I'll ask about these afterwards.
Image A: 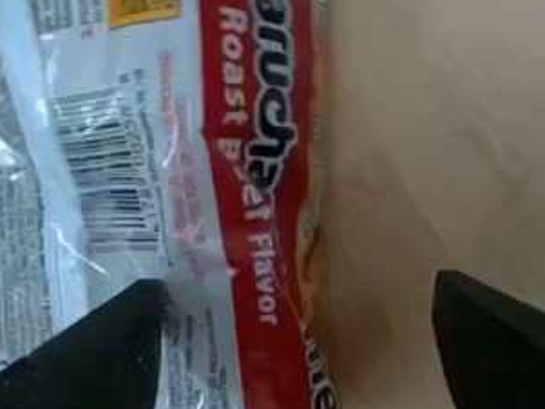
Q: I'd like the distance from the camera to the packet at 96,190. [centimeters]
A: 10.5 centimetres
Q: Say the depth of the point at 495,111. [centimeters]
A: 10.9 centimetres
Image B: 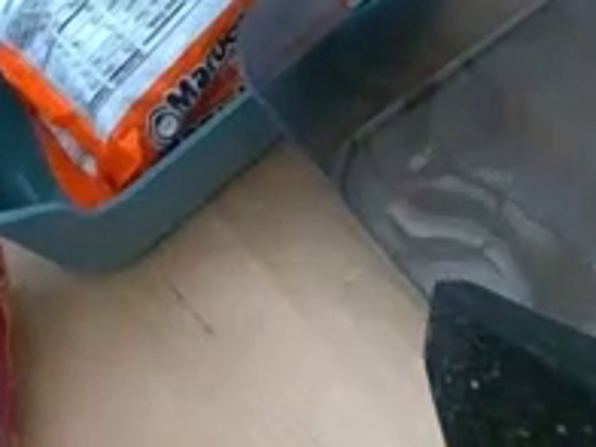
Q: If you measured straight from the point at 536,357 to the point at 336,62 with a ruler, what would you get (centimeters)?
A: 23.7 centimetres
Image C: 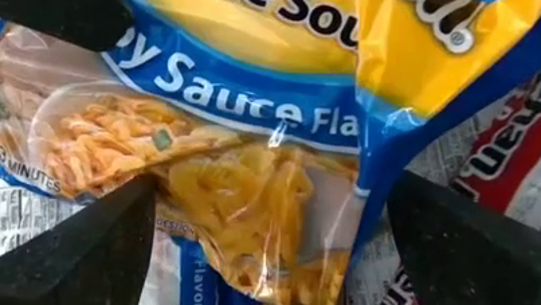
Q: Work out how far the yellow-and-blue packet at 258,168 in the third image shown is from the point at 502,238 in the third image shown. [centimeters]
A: 4.7 centimetres
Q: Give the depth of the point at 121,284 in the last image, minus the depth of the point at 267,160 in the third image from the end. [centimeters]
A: -2.0 centimetres
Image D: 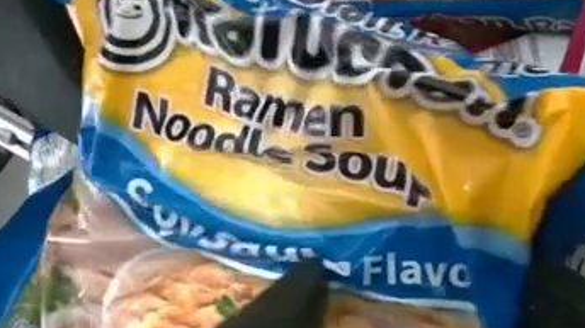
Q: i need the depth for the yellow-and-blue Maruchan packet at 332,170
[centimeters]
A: 9.7 centimetres
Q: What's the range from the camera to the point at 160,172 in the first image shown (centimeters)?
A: 9.9 centimetres
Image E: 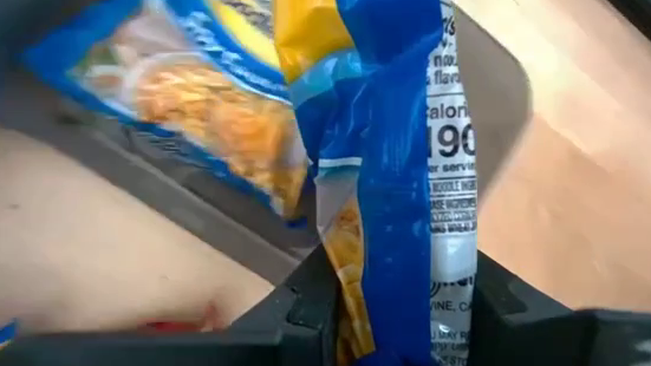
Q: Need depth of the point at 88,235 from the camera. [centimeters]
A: 20.6 centimetres
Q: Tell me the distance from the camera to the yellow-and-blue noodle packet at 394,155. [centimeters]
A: 6.5 centimetres
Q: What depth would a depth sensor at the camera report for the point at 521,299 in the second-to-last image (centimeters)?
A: 8.8 centimetres
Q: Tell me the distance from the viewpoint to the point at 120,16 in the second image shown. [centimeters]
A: 29.1 centimetres
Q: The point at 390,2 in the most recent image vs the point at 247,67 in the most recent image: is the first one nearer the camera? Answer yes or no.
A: yes
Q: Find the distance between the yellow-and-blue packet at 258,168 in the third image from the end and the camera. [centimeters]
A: 9.6 centimetres
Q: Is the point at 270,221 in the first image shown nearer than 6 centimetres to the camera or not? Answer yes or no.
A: no
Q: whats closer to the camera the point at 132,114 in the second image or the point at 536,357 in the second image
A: the point at 536,357 in the second image
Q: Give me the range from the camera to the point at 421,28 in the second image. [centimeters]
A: 34.2 centimetres
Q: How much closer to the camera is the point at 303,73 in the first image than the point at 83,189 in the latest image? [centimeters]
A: 10.2 centimetres
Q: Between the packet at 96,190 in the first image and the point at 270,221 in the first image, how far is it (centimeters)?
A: 3.3 centimetres
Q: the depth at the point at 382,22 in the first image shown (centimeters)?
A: 11.4 centimetres
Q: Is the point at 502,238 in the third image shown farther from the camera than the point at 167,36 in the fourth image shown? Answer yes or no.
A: no
